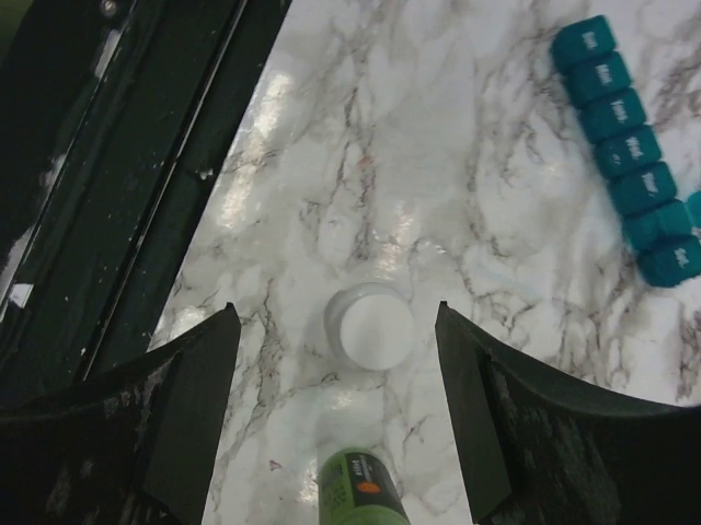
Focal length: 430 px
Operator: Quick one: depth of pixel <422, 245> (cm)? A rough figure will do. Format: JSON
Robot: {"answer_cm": 31}
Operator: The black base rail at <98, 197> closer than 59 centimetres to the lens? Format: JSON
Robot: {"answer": true}
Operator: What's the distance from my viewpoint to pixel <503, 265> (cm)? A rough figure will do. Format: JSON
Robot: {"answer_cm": 31}
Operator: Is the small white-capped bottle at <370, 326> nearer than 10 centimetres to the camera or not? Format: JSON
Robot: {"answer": false}
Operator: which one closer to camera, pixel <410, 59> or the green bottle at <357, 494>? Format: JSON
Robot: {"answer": "green bottle at <357, 494>"}
